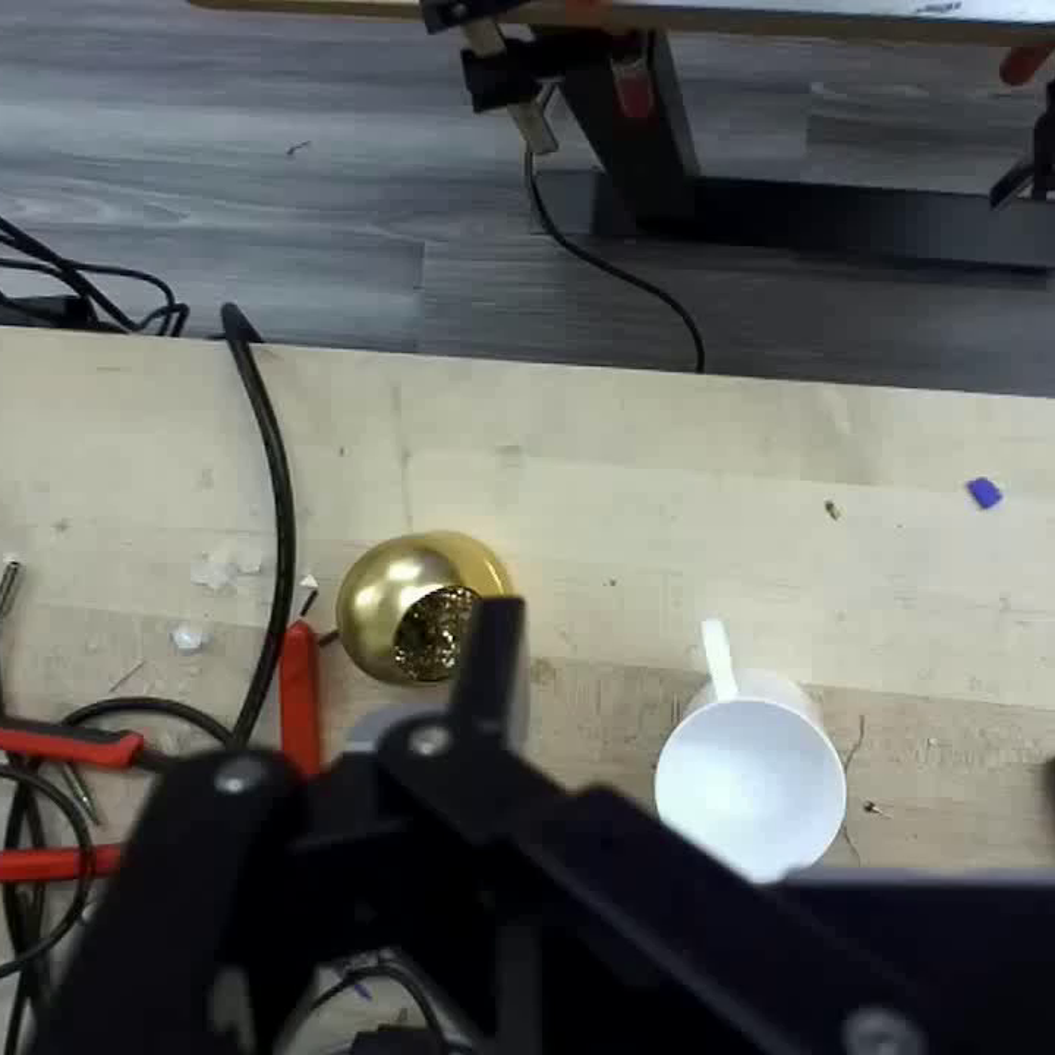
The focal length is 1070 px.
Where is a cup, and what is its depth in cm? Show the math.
Pixel: (752, 778)
Edge pixels: (684, 715), (834, 838)
Apparent size = sqrt((834 - 684)^2 + (838 - 715)^2) = 194 px
True size: about 7.4 cm
Depth = focal length * true size / apparent size = 1070 * 7.4 / 194 = 40.8 cm
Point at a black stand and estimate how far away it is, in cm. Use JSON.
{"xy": [648, 200], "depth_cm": 126.0}
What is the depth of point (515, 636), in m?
0.143
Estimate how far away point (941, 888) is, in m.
0.097
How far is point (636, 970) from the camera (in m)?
0.080
